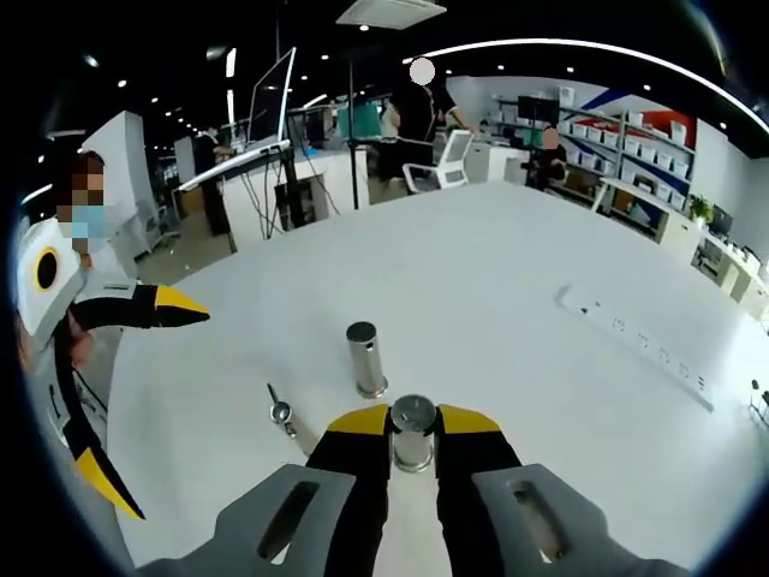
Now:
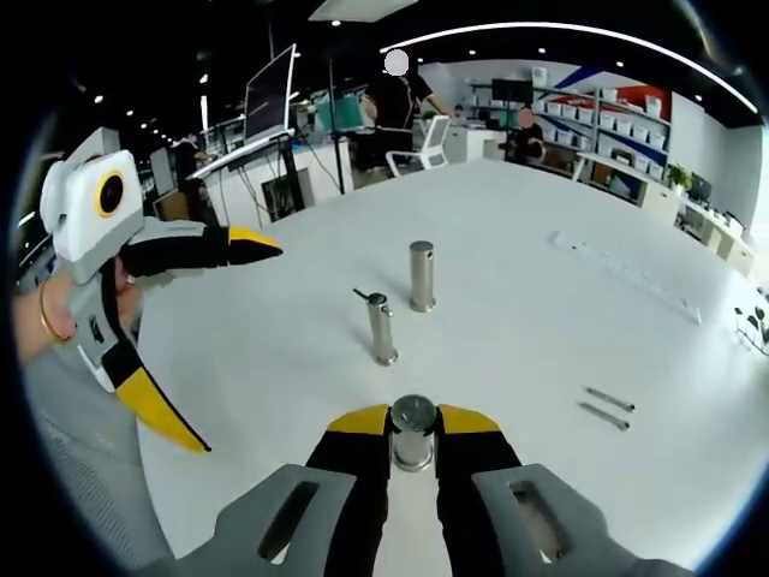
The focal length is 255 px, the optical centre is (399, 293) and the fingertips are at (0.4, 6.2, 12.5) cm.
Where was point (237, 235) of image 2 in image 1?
[163, 299]
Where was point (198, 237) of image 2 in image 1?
[128, 299]
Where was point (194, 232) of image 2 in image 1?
[125, 293]
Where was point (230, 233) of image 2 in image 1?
[157, 297]
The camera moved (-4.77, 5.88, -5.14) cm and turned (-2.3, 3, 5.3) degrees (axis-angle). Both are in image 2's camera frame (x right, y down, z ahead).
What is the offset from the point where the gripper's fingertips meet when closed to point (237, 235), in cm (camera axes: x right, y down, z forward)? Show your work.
Same point in image 1: (163, 299)
Lens distortion: too large to triangulate
Depth by eye ~ 16.1 cm
Right of the camera ~ -12.3 cm
Down from the camera ~ -4.4 cm
Offset = (right, down, depth) - fingertips = (-12.3, -4.4, 16.1) - (0.4, 6.2, 12.5) = (-12.7, -10.6, 3.6) cm
Between the fingers? no
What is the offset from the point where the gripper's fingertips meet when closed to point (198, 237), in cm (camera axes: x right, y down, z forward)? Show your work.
Same point in image 1: (128, 299)
Lens distortion: too large to triangulate
Depth by eye ~ 14.0 cm
Right of the camera ~ -14.7 cm
Down from the camera ~ -4.1 cm
Offset = (right, down, depth) - fingertips = (-14.7, -4.1, 14.0) - (0.4, 6.2, 12.5) = (-15.1, -10.3, 1.5) cm
Between the fingers? no
